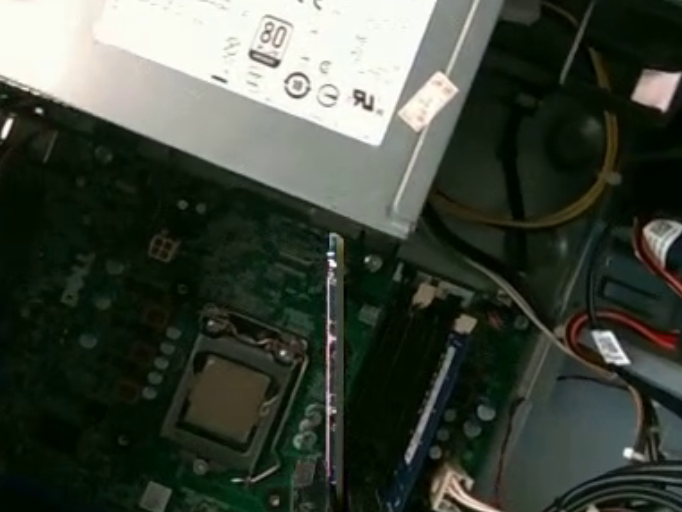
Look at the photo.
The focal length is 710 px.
The power supply @ (278,24) appears at a camera distance of 7 inches.
The camera is separated from pixel (238,460) by 13 inches.
The processor socket @ (226,400) appears at a camera distance of 13 inches.
The Euclidean distance from pixel (124,56) to pixel (319,281) measures 7 inches.
The direct distance between pixel (317,79) and the processor socket @ (226,400) works out to 7 inches.
In this image, the depth of pixel (124,56) is roughly 7 inches.
The camera is separated from pixel (58,120) by 12 inches.
